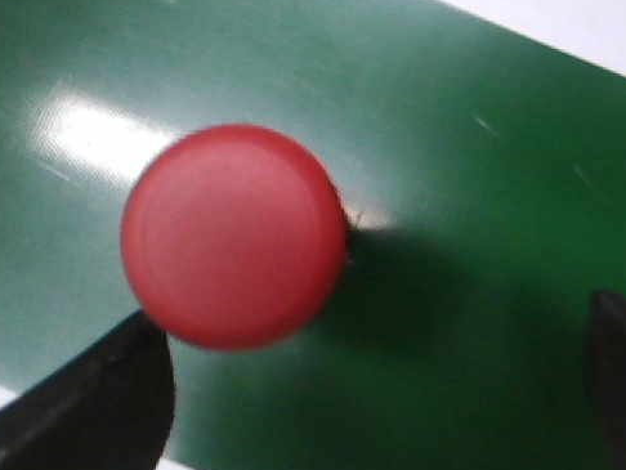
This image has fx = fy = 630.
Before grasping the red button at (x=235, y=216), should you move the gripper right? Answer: No
